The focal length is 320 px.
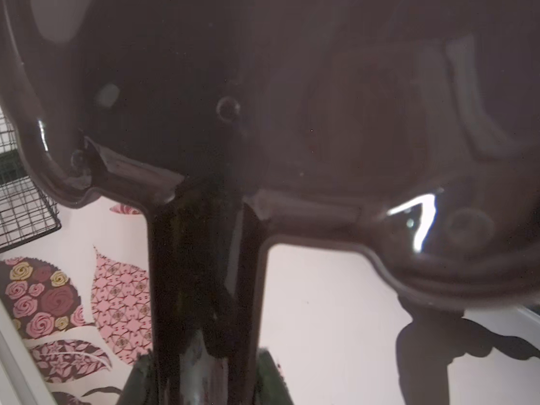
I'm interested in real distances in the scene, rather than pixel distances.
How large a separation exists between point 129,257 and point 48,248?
0.098m

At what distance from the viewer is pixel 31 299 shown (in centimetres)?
29.5

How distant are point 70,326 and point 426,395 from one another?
14.36 inches

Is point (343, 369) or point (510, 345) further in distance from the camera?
point (510, 345)

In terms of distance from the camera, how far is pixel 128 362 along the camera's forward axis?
29.0 cm

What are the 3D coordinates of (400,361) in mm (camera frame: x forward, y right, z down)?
(392, 132, 159)

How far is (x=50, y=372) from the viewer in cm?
26.0

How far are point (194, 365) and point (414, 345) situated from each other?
0.397 m

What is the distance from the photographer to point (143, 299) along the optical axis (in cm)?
34.0

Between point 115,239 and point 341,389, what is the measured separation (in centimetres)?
29.4

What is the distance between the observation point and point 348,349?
0.384 m

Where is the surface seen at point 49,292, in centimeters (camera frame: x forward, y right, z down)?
(30.6, -23.6, 9.2)

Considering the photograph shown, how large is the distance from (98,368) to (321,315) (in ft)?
0.823

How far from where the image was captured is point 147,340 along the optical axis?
0.311 m

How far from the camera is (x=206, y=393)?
7.3 cm

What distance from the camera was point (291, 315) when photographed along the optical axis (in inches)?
15.40

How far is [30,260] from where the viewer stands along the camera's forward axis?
32.3 cm

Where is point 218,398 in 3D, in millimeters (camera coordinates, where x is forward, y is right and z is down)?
(73, -12, 41)

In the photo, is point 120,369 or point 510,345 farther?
point 510,345

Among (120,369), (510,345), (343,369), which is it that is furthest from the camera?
(510,345)

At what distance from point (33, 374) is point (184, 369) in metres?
0.248

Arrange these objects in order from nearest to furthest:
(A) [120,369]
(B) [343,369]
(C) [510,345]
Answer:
(A) [120,369], (B) [343,369], (C) [510,345]
